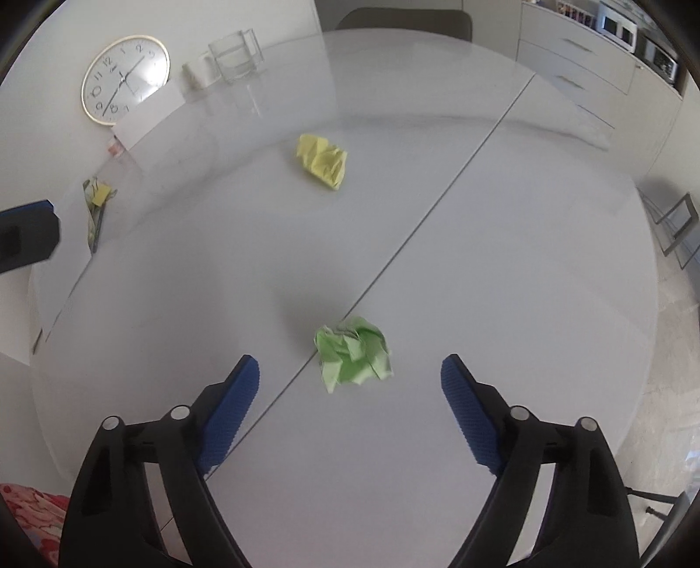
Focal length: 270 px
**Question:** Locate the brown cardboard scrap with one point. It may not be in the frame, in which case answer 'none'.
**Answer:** none

